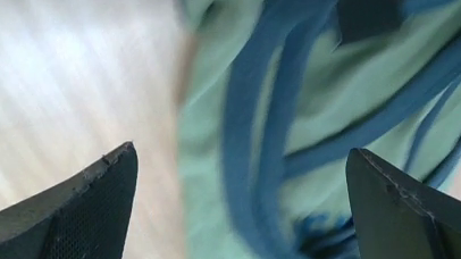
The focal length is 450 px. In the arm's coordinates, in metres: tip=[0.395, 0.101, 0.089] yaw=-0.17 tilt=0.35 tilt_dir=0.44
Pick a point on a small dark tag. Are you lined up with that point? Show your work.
Small dark tag: pixel (367, 0)
Where the gripper would land: (206, 56)
Offset right in the image ≈ 0.081 m
Offset up in the image ≈ 0.011 m
Image right, in the arm's axes = (cos(yaw), sin(yaw)) = (cos(-0.17), sin(-0.17)) = (0.986, -0.169)
Image up, in the arm's axes = (-sin(yaw), cos(yaw)) = (0.169, 0.986)
Move = offset right * image right + offset up * image up = 0.081 * (0.986, -0.169) + 0.011 * (0.169, 0.986) = (0.082, -0.003) m
Target = tip + move = (0.395, 0.101) + (0.082, -0.003) = (0.477, 0.098) m
Distance to move = sqrt(0.082^2 + (-0.003)^2) = 0.082 m
Lined up (within 0.02 m)? 0.082 >= 0.02, so no
